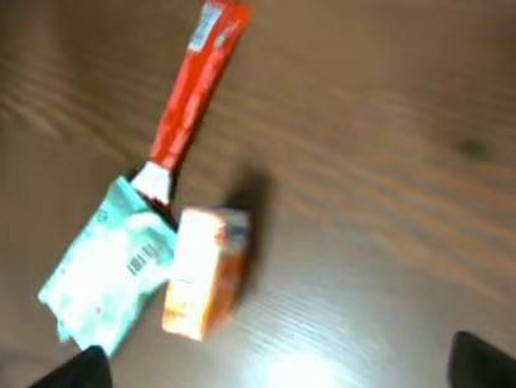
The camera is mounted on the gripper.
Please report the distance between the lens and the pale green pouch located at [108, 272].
Roughly 29.1 centimetres.
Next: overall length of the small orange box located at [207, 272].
around 7.9 centimetres
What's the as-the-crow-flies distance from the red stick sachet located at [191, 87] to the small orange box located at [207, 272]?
My estimate is 13.3 centimetres.
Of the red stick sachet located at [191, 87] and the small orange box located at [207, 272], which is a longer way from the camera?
Looks like the red stick sachet.
